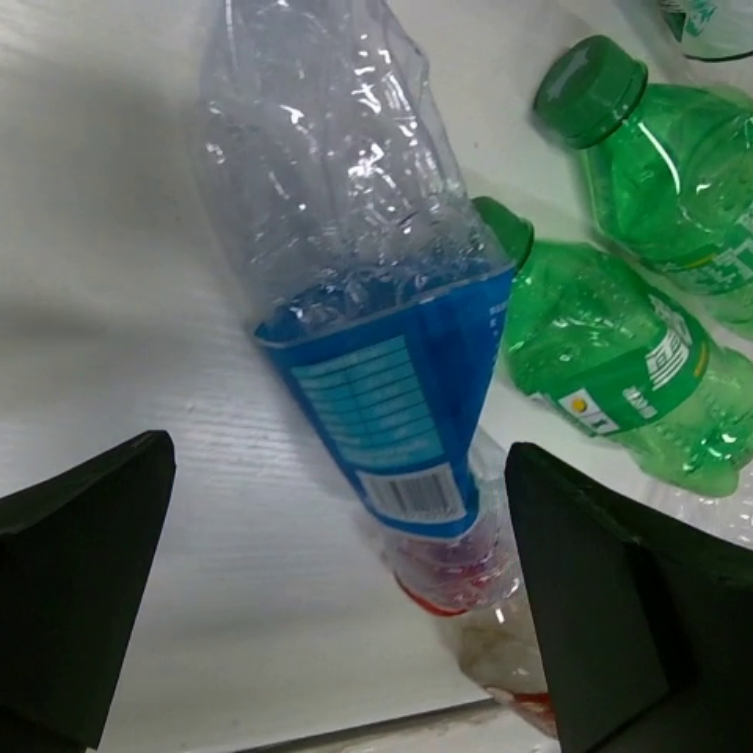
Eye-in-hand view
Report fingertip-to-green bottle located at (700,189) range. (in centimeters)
About 15.5 centimeters.
